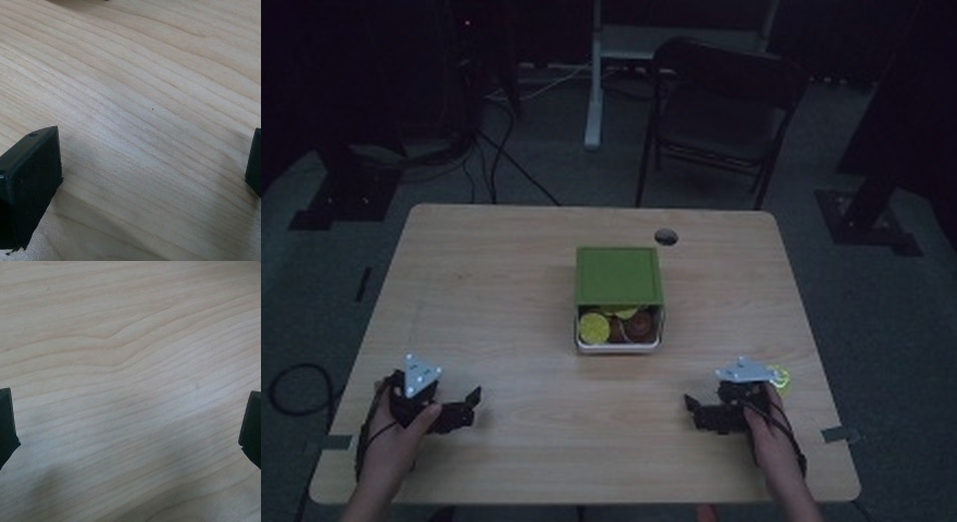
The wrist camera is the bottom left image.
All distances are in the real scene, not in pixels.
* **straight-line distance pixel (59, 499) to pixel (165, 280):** 18.5 centimetres
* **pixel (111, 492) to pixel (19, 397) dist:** 7.4 centimetres
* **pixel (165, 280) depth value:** 20.4 centimetres
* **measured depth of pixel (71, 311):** 17.5 centimetres
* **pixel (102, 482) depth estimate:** 11.0 centimetres
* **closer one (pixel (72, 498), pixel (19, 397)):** pixel (72, 498)
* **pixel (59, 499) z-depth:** 10.4 centimetres
